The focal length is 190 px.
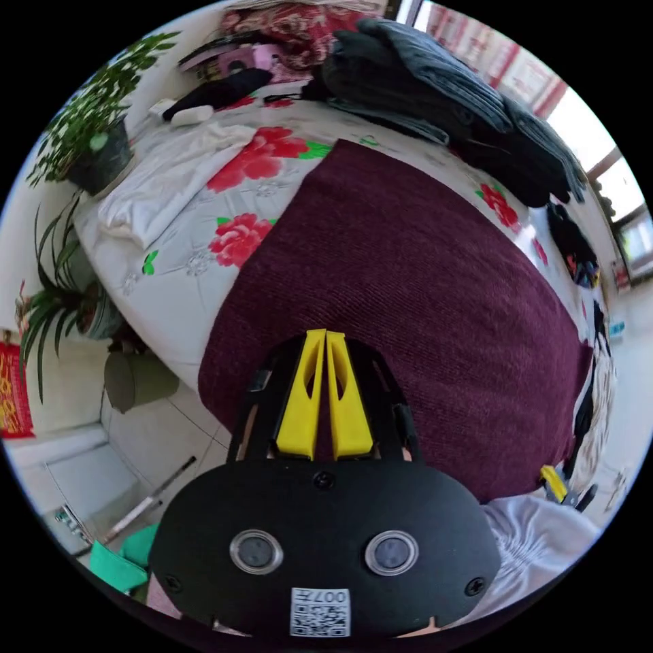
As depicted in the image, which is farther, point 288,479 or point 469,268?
point 469,268

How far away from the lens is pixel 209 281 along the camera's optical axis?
0.200 m

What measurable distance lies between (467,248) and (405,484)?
32.9 centimetres

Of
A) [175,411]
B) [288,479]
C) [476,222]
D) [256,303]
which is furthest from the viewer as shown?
[175,411]

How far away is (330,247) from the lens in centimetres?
21.5

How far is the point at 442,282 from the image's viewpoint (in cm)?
22.5

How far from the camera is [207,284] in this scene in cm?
19.9

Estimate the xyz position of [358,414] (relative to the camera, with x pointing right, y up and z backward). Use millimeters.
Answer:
(11, -33, -73)

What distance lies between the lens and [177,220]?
0.692 ft

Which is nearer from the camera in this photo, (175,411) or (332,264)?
(332,264)

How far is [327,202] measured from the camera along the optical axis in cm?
22.4

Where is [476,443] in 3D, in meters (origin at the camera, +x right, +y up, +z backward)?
(0.205, -0.155, -0.195)

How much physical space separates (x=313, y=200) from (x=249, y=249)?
10.9 cm

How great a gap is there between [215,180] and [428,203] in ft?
1.168

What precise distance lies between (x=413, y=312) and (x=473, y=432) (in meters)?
0.188

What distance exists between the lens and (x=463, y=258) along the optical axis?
236 mm

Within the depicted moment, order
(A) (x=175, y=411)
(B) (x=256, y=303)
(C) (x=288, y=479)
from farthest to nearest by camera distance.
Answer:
(A) (x=175, y=411)
(B) (x=256, y=303)
(C) (x=288, y=479)

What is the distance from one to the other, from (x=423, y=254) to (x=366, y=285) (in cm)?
10.0

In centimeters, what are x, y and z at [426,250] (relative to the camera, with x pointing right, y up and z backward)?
(13.2, 11.2, -23.0)

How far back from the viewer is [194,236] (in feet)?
0.686

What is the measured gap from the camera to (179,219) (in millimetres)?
211

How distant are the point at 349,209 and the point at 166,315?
0.902ft

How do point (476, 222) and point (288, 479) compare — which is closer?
point (288, 479)
